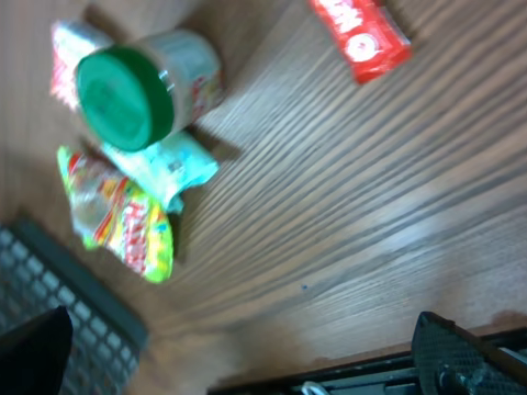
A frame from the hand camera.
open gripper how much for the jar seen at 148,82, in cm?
Maybe 5.9 cm.
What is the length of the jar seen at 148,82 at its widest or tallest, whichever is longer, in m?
It comes to about 0.099 m.
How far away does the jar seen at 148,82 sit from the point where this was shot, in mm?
It's 209 mm away.
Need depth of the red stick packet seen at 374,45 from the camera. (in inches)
Close to 7.7 in.
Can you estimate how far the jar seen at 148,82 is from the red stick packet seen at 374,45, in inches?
They're about 5.1 in apart.
